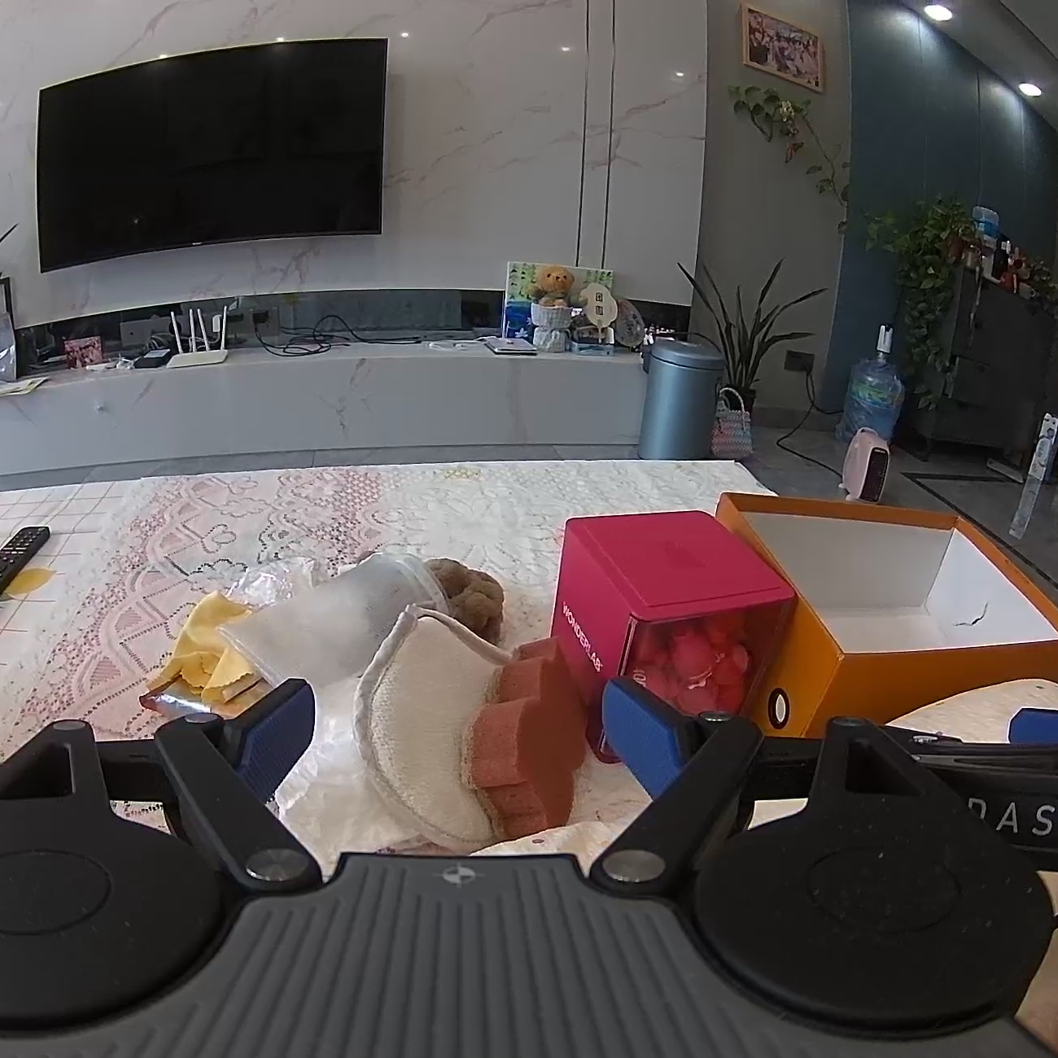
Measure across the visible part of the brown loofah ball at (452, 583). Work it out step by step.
Actual size ≈ 6.9 cm
Opposite edges: (425, 564), (502, 618)
Size in pixels = √((502 - 425)² + (618 - 564)²) = 94 px
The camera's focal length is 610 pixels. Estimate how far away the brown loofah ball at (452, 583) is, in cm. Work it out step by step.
Depth = focal length · actual size / size in pixels = 610 · 6.9 / 94 = 44.8 cm
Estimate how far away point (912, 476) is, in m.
2.03
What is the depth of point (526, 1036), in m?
0.04
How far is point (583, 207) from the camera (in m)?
1.84
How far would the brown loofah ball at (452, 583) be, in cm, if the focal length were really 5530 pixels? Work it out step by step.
Depth = focal length · actual size / size in pixels = 5530 · 6.9 / 94 = 405.9 cm
